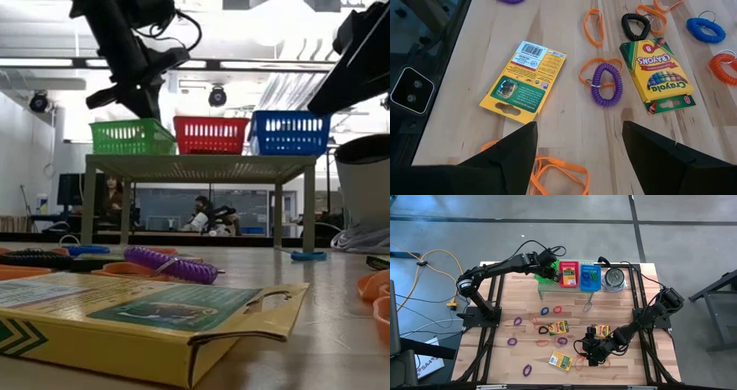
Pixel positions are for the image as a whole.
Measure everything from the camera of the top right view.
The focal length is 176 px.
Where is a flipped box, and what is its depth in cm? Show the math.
Position in the image: (523, 82)
Endpoints: (502, 70), (549, 93)
Apparent size = √((549 - 502)² + (93 - 70)²) = 52 px
Real size ≈ 7.3 cm
Depth = focal length × real size / apparent size = 176 × 7.3 / 52 = 24.7 cm
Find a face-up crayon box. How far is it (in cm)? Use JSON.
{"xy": [663, 77], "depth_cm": 24.0}
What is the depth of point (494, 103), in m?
0.215
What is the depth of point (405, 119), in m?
0.207
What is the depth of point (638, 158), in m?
0.088
